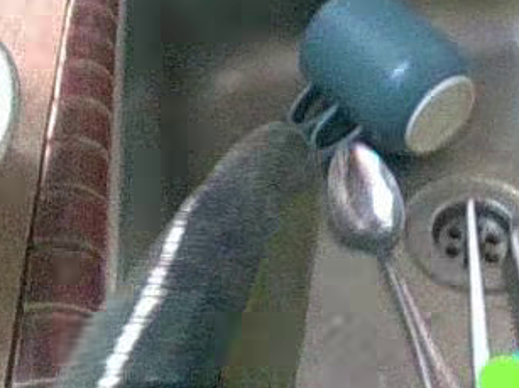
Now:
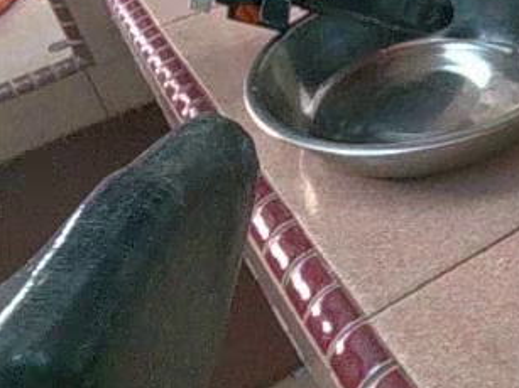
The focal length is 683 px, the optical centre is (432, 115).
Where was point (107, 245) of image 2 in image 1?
on the gripper
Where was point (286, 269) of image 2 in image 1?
out of view
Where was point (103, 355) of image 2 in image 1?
on the gripper
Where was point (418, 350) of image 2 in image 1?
out of view
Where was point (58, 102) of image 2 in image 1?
out of view
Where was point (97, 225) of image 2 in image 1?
on the gripper
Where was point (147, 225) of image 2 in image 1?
on the gripper
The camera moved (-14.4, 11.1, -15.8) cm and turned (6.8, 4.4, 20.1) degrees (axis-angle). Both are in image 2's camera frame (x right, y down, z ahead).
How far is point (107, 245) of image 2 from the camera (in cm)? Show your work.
In image 1: it moves with the camera, so can't triangulate
Depth by eye ≈ 6.4 cm
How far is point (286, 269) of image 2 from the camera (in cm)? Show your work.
In image 1: out of view, so can't triangulate
Depth by eye ≈ 23.7 cm
